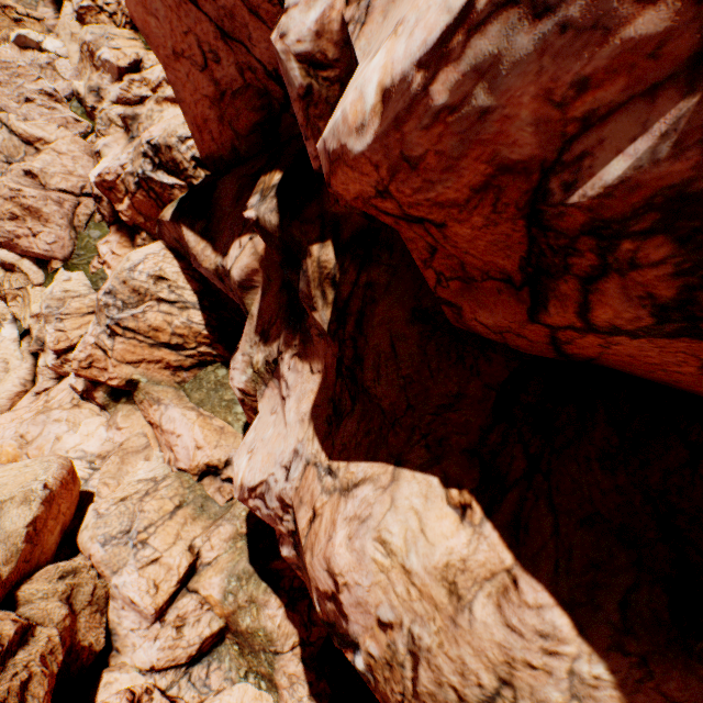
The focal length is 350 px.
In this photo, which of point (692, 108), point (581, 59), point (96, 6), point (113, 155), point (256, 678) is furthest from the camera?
point (96, 6)

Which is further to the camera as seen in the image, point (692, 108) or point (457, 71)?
point (457, 71)

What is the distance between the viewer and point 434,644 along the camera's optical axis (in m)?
7.58

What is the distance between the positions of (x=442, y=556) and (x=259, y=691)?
71.6 ft

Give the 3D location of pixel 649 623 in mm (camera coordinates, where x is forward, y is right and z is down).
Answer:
(5996, 5087, 4638)

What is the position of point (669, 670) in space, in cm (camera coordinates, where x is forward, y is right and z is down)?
(583, 528, 529)

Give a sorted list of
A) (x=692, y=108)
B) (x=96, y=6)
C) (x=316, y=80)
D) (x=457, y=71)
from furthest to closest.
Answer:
(x=96, y=6)
(x=316, y=80)
(x=457, y=71)
(x=692, y=108)

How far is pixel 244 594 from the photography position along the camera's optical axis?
2062cm

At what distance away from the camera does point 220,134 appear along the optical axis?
23359mm

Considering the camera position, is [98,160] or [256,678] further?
[98,160]

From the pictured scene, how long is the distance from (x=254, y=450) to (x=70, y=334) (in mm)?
25108

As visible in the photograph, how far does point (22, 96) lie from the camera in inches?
1314

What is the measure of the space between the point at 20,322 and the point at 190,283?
821 inches

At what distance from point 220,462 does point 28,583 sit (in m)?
10.7

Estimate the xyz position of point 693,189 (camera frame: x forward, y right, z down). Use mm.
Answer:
(3812, 3711, -1757)

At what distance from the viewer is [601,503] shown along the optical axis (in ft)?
22.2

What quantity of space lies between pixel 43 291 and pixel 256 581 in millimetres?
32595

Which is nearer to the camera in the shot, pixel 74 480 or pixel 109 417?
pixel 74 480

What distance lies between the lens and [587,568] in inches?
253

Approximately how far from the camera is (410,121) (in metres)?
5.22

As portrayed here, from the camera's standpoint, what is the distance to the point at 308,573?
420 inches

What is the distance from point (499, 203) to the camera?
18.0 feet

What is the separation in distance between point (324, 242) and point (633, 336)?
9.62 meters
